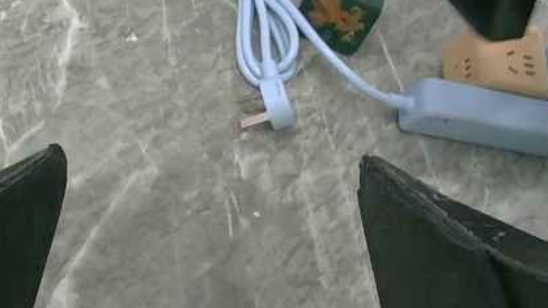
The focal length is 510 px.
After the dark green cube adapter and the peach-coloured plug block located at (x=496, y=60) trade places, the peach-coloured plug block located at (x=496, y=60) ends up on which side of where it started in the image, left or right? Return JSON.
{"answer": "left"}

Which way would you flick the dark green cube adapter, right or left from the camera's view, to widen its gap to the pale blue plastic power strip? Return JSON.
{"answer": "left"}

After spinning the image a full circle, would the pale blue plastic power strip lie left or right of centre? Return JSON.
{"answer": "right"}

